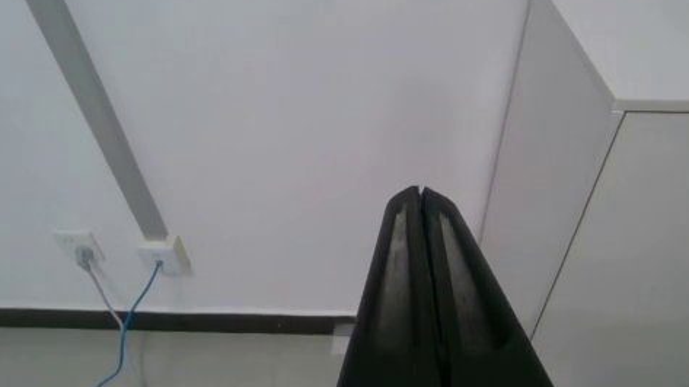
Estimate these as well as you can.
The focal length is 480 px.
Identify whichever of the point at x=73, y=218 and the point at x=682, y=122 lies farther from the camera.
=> the point at x=73, y=218
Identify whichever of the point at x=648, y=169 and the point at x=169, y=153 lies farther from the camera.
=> the point at x=169, y=153
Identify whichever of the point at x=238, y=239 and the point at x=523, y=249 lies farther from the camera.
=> the point at x=238, y=239
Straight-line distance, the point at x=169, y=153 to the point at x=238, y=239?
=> 21.9cm
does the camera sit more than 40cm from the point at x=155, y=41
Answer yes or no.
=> yes
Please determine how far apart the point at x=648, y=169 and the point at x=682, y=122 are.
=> 4.7cm
